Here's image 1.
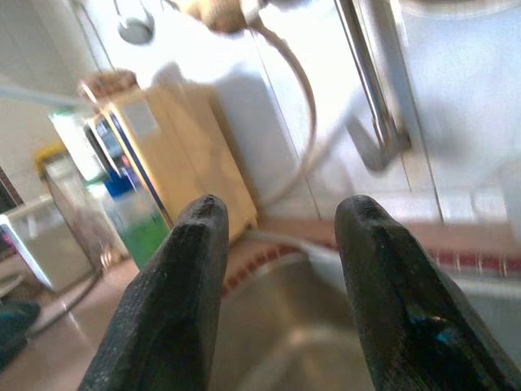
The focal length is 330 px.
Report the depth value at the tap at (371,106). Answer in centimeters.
36.5 cm.
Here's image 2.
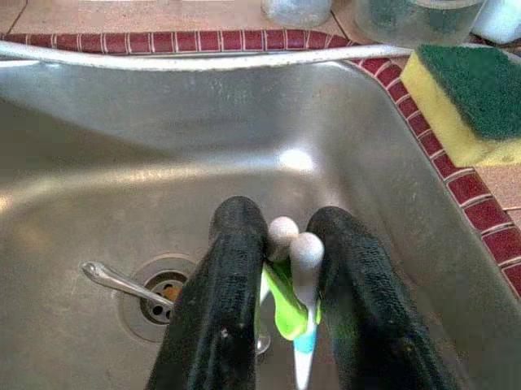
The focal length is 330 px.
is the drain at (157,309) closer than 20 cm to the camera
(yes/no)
No.
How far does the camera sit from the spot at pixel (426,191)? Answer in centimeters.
22.2 cm.
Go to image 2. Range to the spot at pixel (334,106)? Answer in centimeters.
31.0 cm.
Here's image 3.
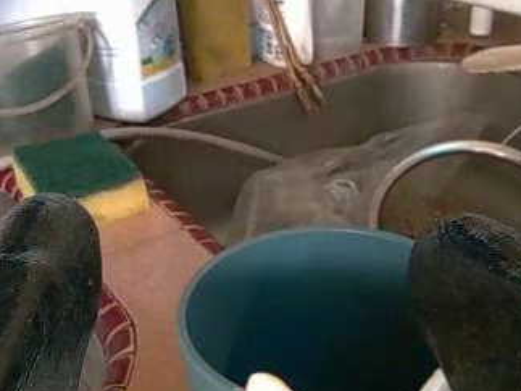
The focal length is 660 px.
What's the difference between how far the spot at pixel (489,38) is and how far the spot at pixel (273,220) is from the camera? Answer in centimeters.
15.7 cm.
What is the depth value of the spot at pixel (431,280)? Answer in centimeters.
10.3 cm.
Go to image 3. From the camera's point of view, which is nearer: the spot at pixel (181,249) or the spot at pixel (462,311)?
The spot at pixel (462,311).
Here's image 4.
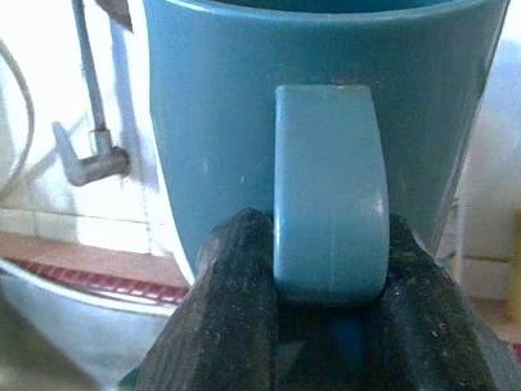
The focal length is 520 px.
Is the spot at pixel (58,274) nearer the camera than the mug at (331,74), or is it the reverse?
The mug at (331,74).
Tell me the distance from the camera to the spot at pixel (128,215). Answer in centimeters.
60.1 cm.
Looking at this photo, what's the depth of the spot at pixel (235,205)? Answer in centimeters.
10.8 cm.
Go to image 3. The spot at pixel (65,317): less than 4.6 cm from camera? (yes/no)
No.
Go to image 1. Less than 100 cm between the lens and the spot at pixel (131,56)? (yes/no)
Yes.
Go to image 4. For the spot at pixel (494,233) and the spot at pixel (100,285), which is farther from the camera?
The spot at pixel (100,285).
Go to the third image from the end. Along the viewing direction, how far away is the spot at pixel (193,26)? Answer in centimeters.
29.4 cm.
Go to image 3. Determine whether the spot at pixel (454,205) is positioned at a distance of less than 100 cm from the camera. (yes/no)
Yes.
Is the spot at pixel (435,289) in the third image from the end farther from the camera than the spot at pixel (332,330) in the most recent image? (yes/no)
Yes.
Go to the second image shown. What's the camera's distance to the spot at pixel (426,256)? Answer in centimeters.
22.6 cm.
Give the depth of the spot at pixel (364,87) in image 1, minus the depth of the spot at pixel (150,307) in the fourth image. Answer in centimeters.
-12.3 cm.
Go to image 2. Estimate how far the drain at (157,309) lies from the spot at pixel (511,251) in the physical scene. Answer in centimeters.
27.7 cm.
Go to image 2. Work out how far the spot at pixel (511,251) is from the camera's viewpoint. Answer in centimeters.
17.2 cm.
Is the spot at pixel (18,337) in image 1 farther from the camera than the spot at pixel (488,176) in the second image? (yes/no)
Yes.
